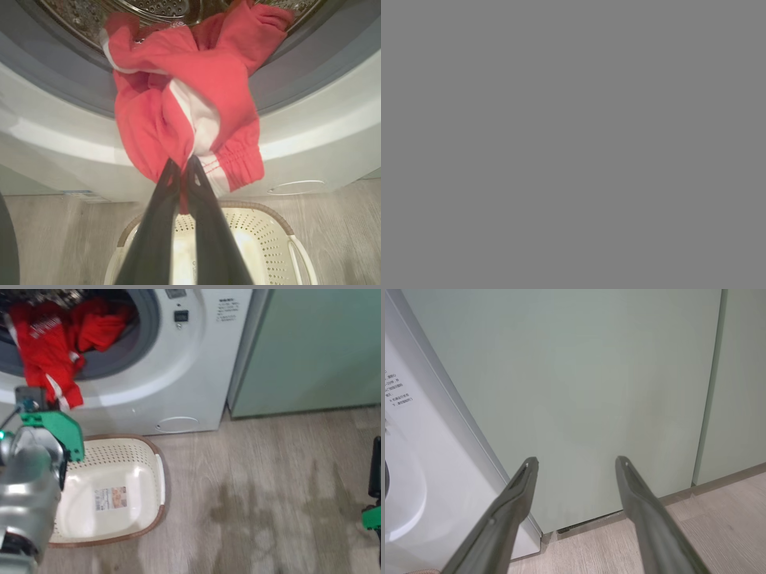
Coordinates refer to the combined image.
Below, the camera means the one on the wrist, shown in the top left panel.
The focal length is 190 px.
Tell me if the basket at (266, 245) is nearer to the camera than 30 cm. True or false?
False.

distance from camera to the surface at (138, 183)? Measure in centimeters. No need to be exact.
32 cm.

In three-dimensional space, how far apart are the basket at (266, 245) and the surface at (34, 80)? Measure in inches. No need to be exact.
18 in.

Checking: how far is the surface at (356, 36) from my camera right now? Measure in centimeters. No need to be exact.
15 cm.

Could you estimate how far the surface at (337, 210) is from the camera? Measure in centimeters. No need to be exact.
47 cm.

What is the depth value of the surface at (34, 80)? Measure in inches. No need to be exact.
6 in.

